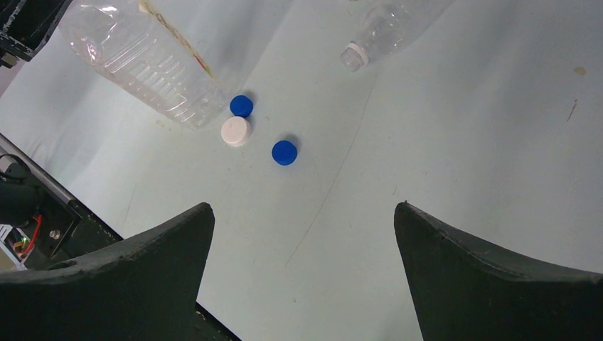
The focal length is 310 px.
Query: To slide the bottle near column 122, row 37 horizontally in the image until it touches the blue cap near column 242, row 104, which way does the bottle near column 122, row 37 move, right or left?
Result: right
Query: If someone pokes the left side of the bottle near column 122, row 37 from the camera's perspective, does it slide farther or closer with respect to the white cap near column 237, row 127?
Result: closer
Query: Ranking the objects by how close they appear to the image's bottom edge, closest first, does the white cap near column 237, row 127 rank above the bottle near column 122, row 37?
Result: yes
